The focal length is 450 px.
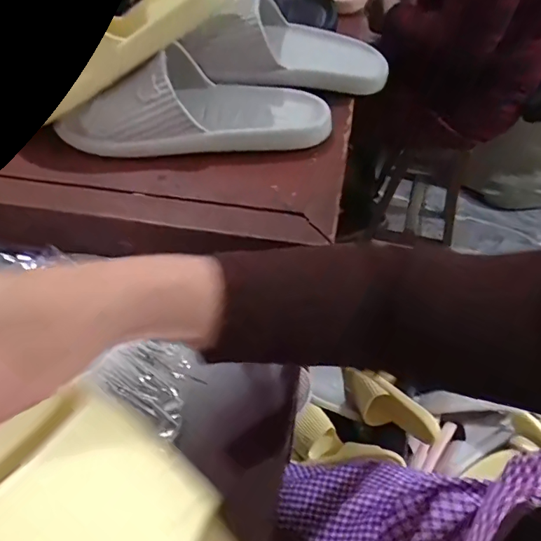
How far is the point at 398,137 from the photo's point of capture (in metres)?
1.372

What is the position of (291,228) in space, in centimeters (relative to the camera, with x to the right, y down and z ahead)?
(1.8, -3.5, 38.2)

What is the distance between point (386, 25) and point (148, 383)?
91.3cm

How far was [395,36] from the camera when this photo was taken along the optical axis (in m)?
1.017

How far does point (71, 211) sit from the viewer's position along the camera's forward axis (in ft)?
1.284

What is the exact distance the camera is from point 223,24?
44.2cm

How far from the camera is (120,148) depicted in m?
0.437

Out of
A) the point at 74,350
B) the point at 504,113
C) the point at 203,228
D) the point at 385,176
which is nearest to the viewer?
the point at 74,350

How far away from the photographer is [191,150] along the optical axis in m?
0.436

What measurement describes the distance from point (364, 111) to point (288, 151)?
3.511 ft

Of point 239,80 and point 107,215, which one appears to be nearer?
point 107,215

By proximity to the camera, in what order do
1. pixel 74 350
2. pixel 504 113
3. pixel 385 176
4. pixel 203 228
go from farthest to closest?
pixel 385 176 → pixel 504 113 → pixel 203 228 → pixel 74 350

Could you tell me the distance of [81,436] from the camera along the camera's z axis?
0.630ft

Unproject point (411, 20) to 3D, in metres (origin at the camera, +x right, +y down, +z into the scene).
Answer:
(0.319, -0.564, 1.013)

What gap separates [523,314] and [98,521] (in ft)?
0.790

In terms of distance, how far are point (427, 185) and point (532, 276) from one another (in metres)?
1.359

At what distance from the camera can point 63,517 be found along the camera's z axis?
18.2 centimetres

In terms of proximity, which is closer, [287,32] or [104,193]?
[104,193]

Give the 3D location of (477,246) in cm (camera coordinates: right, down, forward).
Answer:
(72.0, -8.4, 155.9)

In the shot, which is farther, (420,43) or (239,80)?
(420,43)

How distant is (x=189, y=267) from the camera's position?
0.769ft

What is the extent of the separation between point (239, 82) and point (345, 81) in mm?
122

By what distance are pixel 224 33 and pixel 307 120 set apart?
0.121 metres
